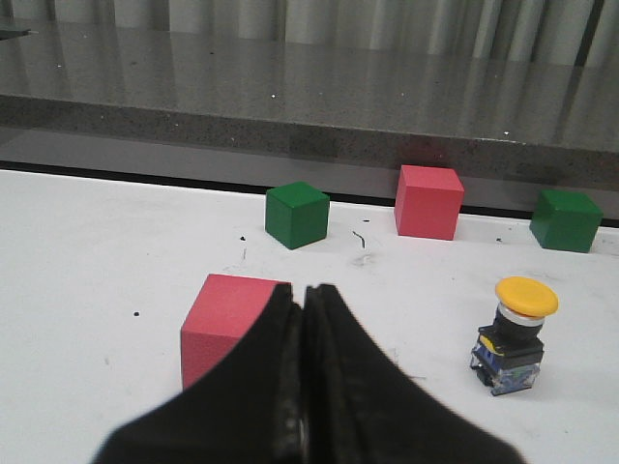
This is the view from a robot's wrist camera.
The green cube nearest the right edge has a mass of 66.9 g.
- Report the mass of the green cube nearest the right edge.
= 66.9 g
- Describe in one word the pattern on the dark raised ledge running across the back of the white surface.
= Speckled
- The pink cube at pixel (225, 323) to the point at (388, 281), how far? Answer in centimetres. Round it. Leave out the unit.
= 20
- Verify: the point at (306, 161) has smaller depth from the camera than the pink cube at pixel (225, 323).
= No
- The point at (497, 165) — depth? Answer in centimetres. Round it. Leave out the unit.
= 54
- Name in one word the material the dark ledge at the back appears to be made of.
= Stone
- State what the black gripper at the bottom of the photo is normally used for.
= It is used for grasping and picking up objects.
